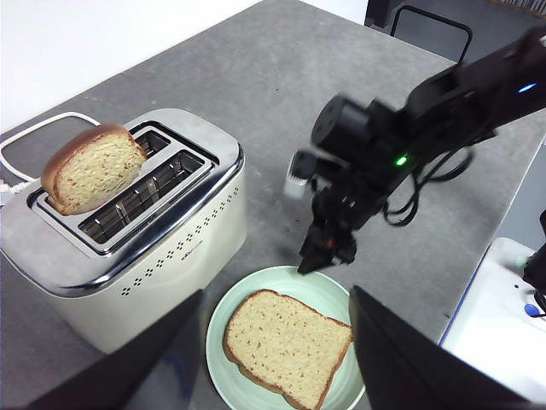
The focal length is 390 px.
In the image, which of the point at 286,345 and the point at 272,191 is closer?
the point at 286,345

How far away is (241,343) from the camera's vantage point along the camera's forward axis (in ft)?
1.556

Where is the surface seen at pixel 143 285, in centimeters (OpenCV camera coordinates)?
(-13.5, 8.0, 38.8)

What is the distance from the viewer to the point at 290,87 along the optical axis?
0.860m

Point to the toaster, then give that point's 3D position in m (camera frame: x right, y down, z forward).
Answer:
[171,247], at (-0.109, 0.043, 0.395)

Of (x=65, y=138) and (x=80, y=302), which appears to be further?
(x=65, y=138)

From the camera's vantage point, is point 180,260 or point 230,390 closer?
point 180,260

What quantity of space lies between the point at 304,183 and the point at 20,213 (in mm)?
292

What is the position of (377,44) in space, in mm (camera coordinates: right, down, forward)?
(251, -411, 997)

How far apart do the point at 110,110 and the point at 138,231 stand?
49.9 cm

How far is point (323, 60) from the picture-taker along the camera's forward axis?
939 mm

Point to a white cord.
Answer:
(39, 125)

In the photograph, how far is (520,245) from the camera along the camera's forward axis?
0.608 meters

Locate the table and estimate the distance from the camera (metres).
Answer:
[281, 76], 0.886 metres

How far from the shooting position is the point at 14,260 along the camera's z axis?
35.1 centimetres

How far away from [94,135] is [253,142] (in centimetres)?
38.0

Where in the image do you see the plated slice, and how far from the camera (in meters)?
[286,342], 0.479 meters

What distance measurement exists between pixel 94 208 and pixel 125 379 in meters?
0.353

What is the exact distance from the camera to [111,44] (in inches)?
32.36

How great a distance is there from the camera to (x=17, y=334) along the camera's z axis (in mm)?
488

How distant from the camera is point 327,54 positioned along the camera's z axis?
37.69 inches
